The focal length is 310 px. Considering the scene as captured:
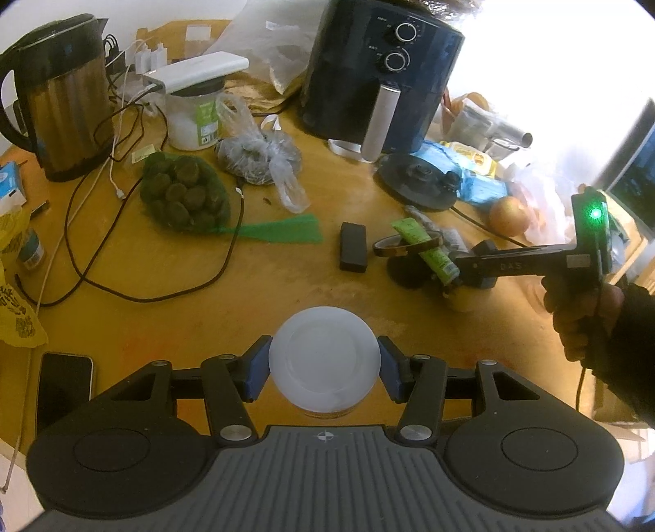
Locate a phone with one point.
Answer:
[64, 389]

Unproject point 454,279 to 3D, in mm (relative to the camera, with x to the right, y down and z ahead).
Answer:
(147, 6, 324)

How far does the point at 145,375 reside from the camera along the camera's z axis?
81 mm

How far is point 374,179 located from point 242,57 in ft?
1.016

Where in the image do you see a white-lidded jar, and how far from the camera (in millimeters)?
(324,360), 129 millimeters

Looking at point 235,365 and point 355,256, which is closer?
point 235,365

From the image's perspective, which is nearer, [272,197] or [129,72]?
[272,197]

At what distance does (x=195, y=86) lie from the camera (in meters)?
0.358

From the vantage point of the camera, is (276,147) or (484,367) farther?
(276,147)

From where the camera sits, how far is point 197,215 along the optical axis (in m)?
0.337

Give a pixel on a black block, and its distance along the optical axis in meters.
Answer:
(353, 246), 0.376 meters

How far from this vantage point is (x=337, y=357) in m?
0.129

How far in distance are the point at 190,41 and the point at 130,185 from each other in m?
0.549

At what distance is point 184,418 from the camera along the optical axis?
0.769 feet

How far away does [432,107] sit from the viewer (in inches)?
18.61

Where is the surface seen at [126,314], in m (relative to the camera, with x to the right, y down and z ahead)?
(-0.212, 0.043, 0.275)

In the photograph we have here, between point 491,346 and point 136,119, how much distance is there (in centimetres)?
73.3

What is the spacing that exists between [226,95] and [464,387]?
47.0cm

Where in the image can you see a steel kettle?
(62,102)

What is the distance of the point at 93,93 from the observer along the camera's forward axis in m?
0.308

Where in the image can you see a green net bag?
(184,192)

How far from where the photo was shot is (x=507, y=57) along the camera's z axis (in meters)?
0.596
